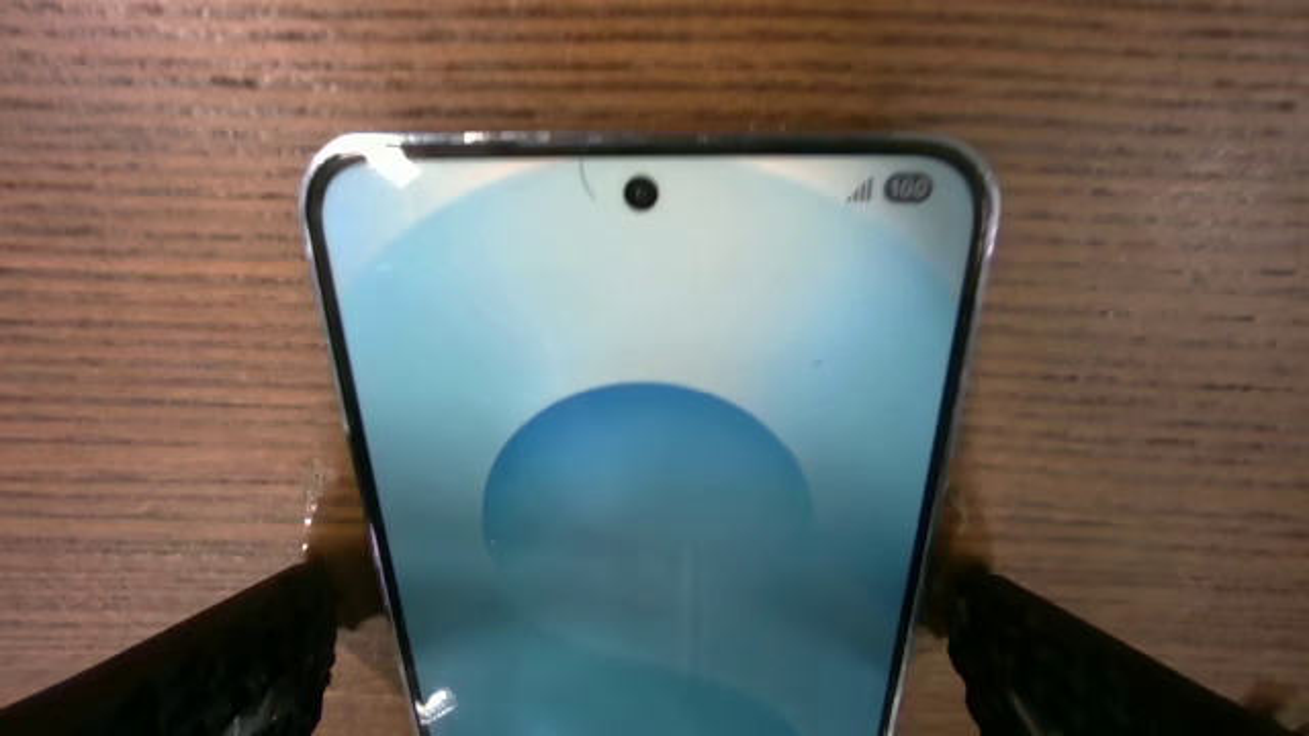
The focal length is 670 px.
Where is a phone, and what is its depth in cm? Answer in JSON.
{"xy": [647, 317], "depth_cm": 7.3}
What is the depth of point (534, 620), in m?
0.090
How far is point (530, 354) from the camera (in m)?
0.075
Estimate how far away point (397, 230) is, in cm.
7.0
